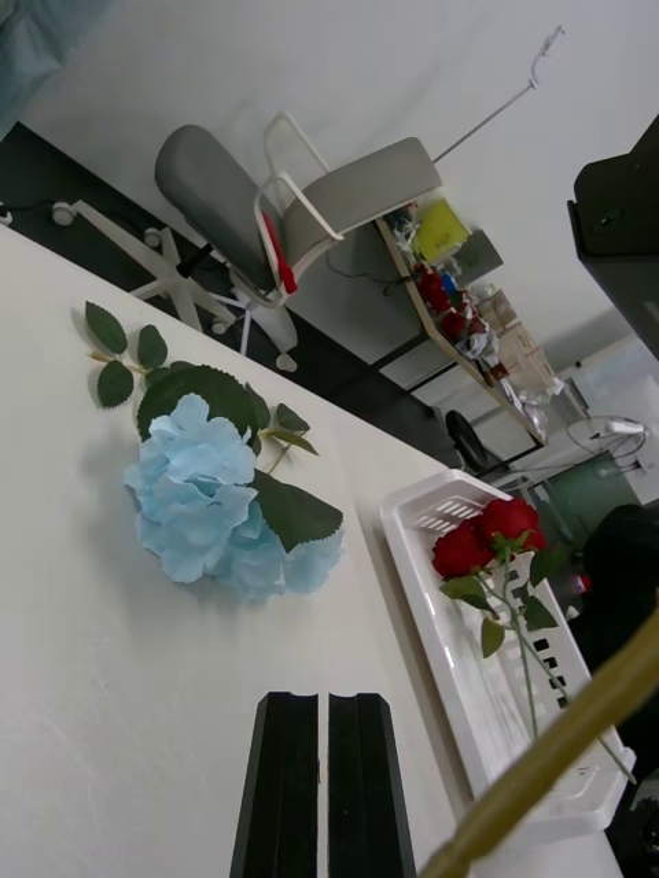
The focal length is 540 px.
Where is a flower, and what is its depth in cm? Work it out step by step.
Position in the image: (463, 550)
Edges: (435, 569), (481, 539)
Size in the image = sqrt((481 - 435)**2 + (569 - 539)**2) = 55 px
True size ~ 7.3 cm
Depth = focal length * true size / size in the image = 540 * 7.3 / 55 = 71.7 cm
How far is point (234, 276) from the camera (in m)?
1.602
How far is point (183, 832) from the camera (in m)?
0.292
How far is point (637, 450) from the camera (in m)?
3.274
